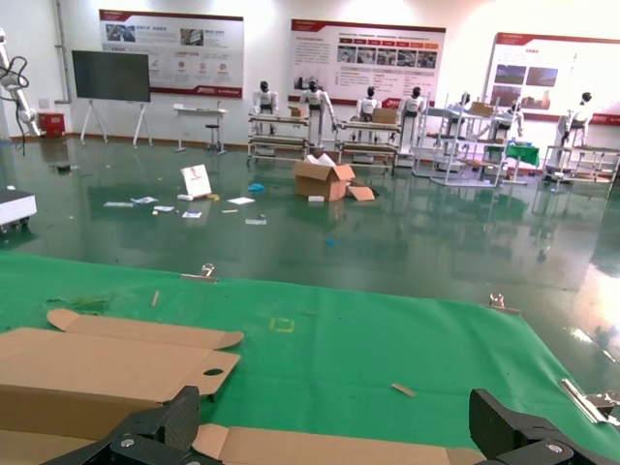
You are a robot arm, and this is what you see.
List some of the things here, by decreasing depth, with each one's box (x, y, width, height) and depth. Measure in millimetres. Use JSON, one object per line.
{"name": "white standing desk", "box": [173, 104, 54, 50], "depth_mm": 6193}
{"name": "red box", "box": [39, 112, 26, 27], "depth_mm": 6119}
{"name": "black television screen", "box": [73, 50, 77, 52], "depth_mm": 5981}
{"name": "white humanoid robot", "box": [254, 80, 25, 56], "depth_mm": 5934}
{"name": "brown cardboard box", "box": [289, 106, 17, 11], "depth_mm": 5903}
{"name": "wall poster board", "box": [100, 10, 144, 88], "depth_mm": 5842}
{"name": "white humanoid robot", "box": [299, 79, 37, 68], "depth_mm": 5820}
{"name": "brown cardboard box", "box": [372, 108, 25, 16], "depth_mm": 5551}
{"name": "wall poster board", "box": [289, 19, 157, 89], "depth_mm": 5510}
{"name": "white humanoid robot", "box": [397, 86, 28, 69], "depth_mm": 5279}
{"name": "brown cardboard box", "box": [470, 102, 24, 15], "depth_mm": 4835}
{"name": "wall poster board", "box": [485, 33, 135, 92], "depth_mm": 4817}
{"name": "white humanoid robot", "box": [555, 92, 39, 54], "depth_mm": 4780}
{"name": "brown cardboard box", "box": [294, 161, 61, 41], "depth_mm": 4347}
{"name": "white humanoid robot", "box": [0, 28, 42, 205], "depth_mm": 2724}
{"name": "brown cardboard scrap", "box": [47, 309, 196, 41], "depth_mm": 584}
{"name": "brown cardboard box", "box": [0, 310, 242, 130], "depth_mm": 412}

